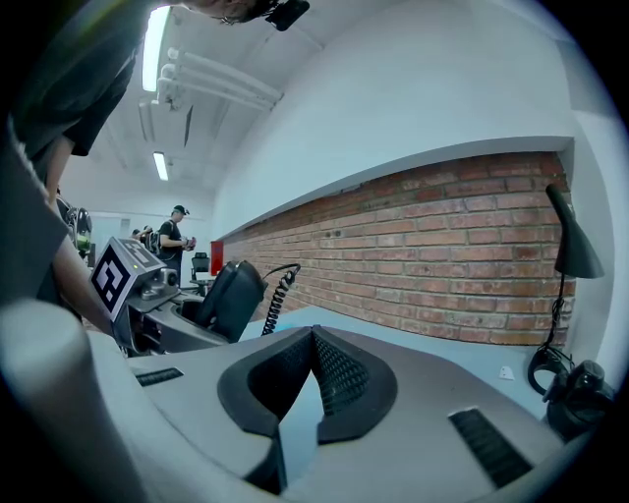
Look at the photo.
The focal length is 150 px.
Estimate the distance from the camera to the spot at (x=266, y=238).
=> approximately 1.4m
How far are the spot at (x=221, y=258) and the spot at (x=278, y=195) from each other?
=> approximately 1.6m
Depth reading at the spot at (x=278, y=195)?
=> approximately 1.0m
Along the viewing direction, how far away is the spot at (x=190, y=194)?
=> approximately 3.5m
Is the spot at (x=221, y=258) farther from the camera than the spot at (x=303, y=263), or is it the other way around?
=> the spot at (x=221, y=258)
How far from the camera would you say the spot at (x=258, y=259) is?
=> approximately 1.5m
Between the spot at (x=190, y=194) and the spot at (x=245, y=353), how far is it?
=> approximately 5.3m
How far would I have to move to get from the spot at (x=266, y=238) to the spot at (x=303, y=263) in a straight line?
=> approximately 0.6m
